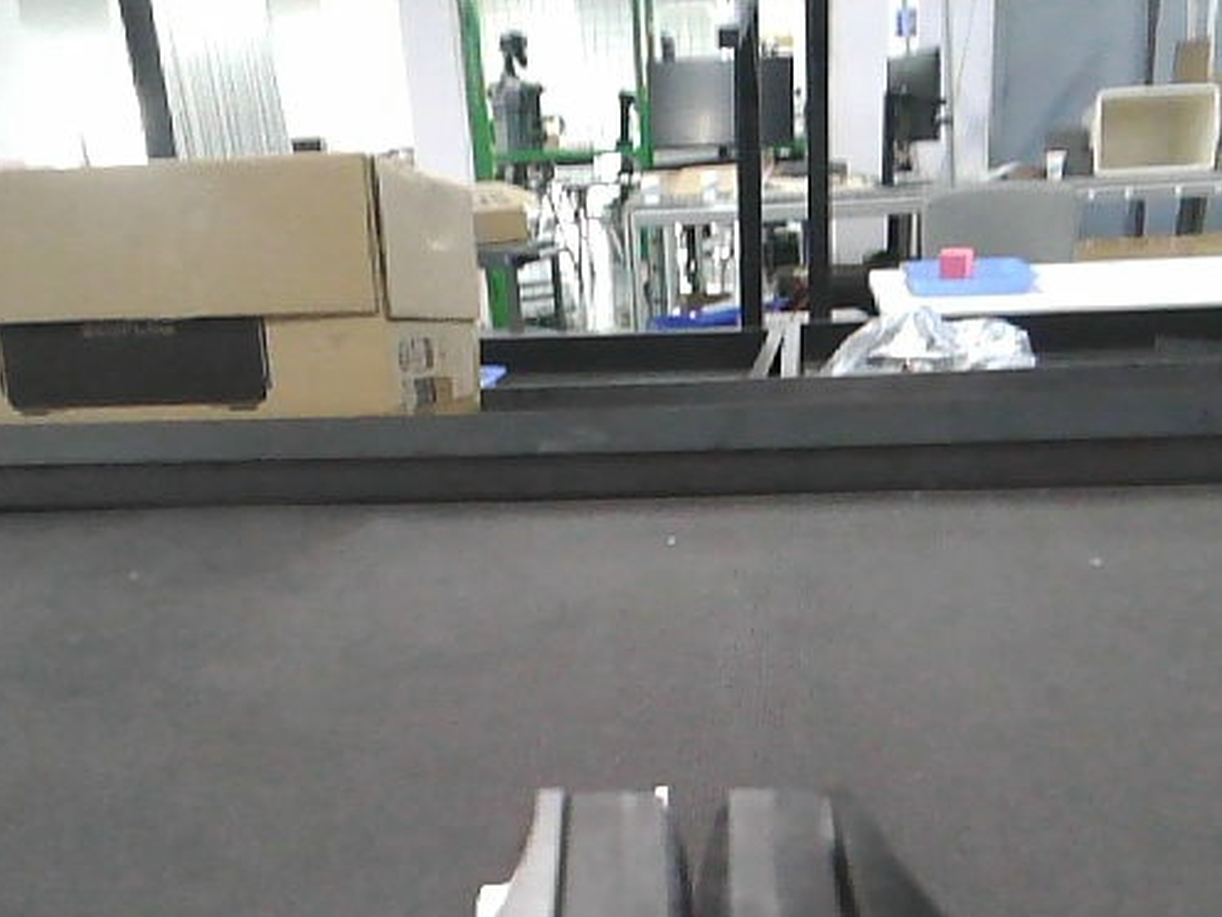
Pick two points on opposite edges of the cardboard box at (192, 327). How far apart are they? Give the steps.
Actual size ≈ 21.1 cm
Edge pixels: (189, 163), (194, 417)
Size in pixels = √((194 − 189)² + (417 − 163)²) = 254 px
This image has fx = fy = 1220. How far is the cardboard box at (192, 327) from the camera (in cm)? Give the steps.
Depth = focal length × actual size / size in pixels = 1220 × 21.1 / 254 = 101.3 cm
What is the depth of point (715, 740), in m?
0.62
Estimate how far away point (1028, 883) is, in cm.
49.8
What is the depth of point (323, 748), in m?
0.65
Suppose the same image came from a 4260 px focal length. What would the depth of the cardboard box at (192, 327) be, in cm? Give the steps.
Depth = focal length × actual size / size in pixels = 4260 × 21.1 / 254 = 353.9 cm
